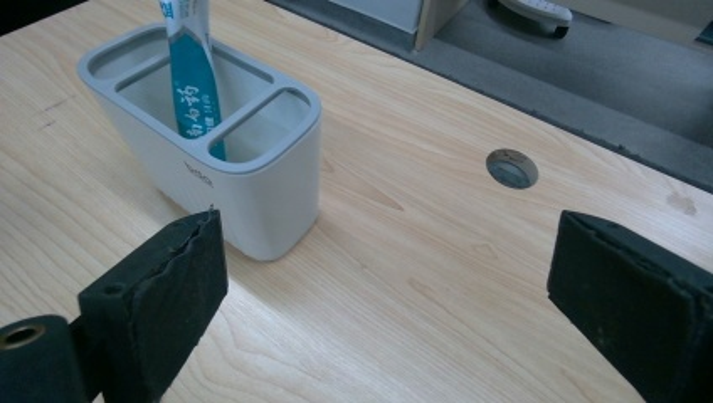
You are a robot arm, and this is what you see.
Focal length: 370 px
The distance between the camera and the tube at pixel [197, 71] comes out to 22 centimeters.
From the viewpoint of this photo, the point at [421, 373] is 24 centimeters away.
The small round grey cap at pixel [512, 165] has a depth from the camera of 35 centimeters.
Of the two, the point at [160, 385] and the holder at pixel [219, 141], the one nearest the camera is the point at [160, 385].
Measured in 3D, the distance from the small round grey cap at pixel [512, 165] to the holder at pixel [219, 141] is 27 centimeters.
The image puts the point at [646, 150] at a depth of 123 centimeters.
